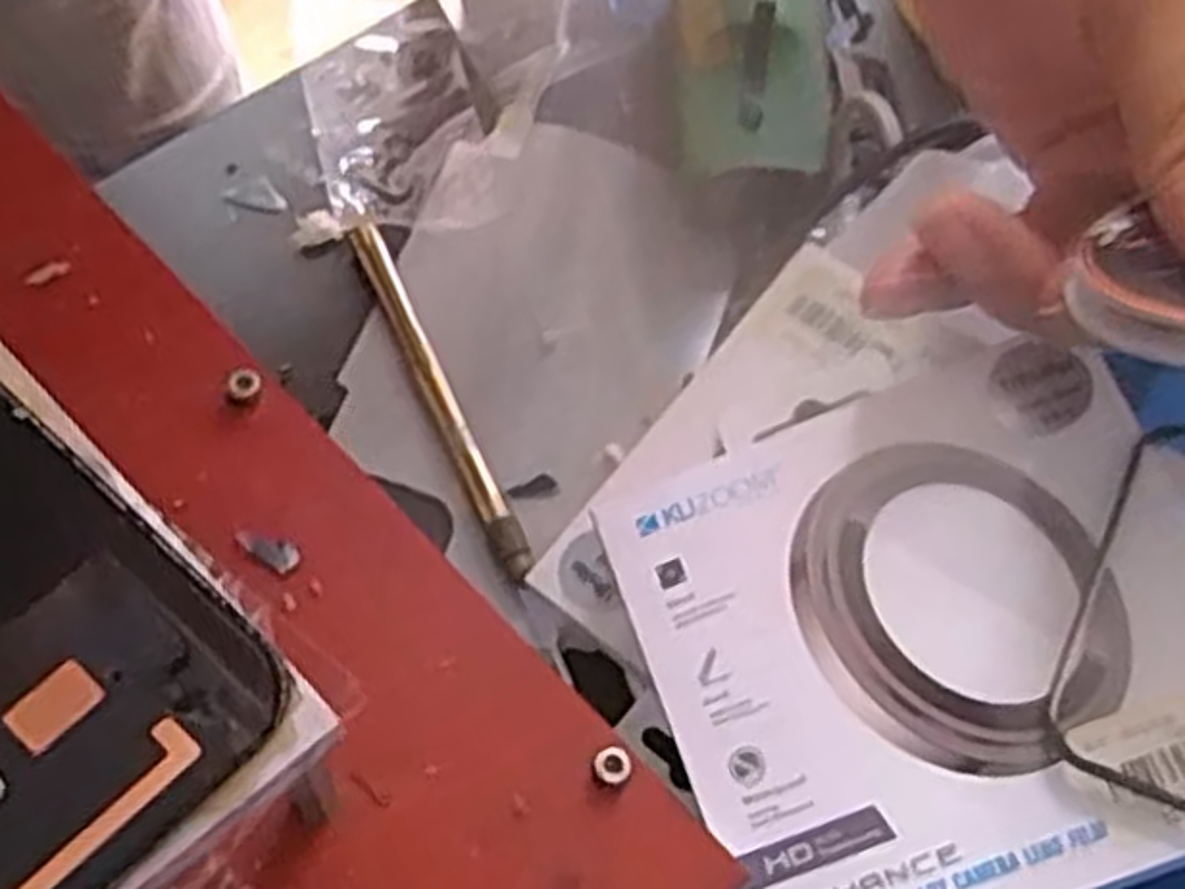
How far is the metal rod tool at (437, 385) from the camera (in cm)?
33.1
